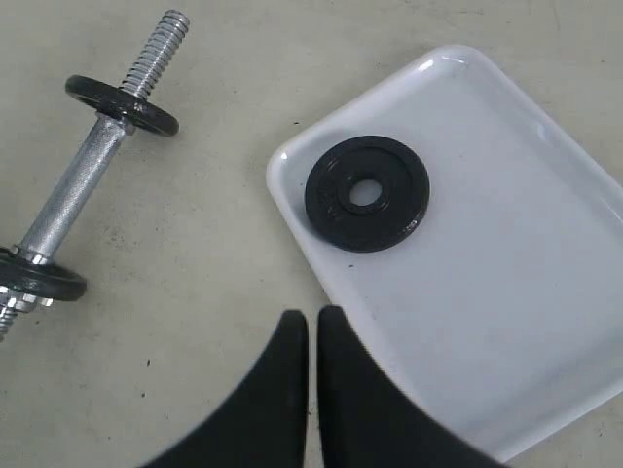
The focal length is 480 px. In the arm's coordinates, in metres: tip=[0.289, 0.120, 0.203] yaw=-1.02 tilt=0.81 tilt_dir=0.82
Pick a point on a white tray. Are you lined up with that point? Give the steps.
White tray: at (490, 314)
Spot straight below the gripper: (390, 396)
Error right in the picture ≈ 0.066 m
Error up in the picture ≈ 0.049 m
Picture right, in the arm's axes = (cos(yaw), sin(yaw)) = (cos(-1.02), sin(-1.02)) = (0.523, -0.852)
Picture up, in the arm's axes = (-sin(yaw), cos(yaw)) = (0.852, 0.523)
Move = error right × picture right + error up × picture up = 0.066 × (0.523, -0.852) + 0.049 × (0.852, 0.523) = (0.076, -0.031) m
Goal = tip + move = (0.289, 0.120) + (0.076, -0.031) = (0.365, 0.089) m
Distance to move = √(0.076² + (-0.031)²) = 0.082 m
Lined up (within 0.02 m)? 0.082 ≥ 0.02, so no
